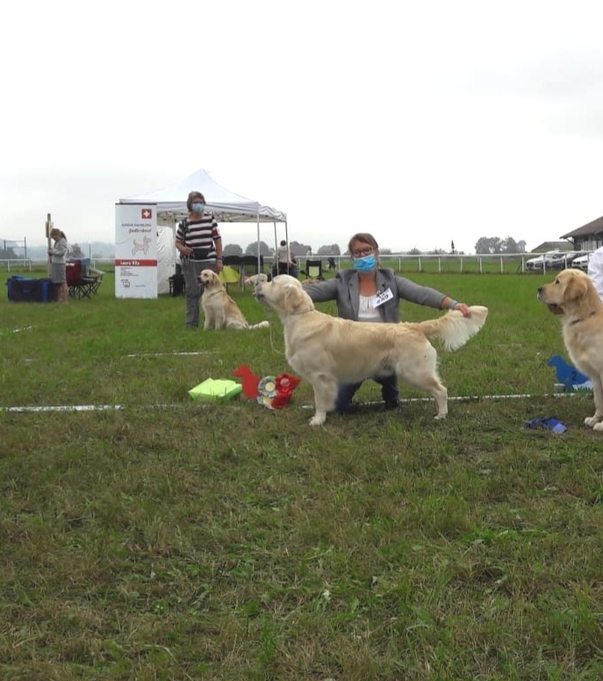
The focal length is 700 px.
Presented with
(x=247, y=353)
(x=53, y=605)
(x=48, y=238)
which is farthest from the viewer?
(x=48, y=238)

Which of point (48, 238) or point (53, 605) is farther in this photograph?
point (48, 238)

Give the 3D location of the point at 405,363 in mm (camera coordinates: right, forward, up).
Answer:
(705, 4707, -157)

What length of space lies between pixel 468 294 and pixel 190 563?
15.1 meters

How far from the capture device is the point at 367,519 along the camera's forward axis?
9.93 feet

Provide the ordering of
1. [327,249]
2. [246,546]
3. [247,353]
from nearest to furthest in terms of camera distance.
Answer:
[246,546] < [247,353] < [327,249]

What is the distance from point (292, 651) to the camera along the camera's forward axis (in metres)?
2.09

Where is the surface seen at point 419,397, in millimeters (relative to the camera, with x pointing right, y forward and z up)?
(944, 5559, -451)

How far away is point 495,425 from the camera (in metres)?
4.45

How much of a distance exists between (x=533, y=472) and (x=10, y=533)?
2.47 meters

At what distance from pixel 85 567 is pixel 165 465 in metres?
1.17

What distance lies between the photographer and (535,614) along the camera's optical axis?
2227 millimetres

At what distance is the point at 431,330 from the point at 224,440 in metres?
1.60

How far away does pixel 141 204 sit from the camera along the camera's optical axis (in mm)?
16859

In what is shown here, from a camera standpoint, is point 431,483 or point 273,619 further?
point 431,483

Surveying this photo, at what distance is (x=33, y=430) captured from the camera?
4473 millimetres

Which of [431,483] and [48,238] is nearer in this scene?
[431,483]

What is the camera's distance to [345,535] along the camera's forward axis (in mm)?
2828

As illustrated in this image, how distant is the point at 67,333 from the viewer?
9.65 metres

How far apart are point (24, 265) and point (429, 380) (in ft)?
130

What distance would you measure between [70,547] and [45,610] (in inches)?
19.6

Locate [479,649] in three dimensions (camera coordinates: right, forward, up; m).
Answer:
(0.53, 2.08, -0.92)

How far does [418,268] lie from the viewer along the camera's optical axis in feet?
111
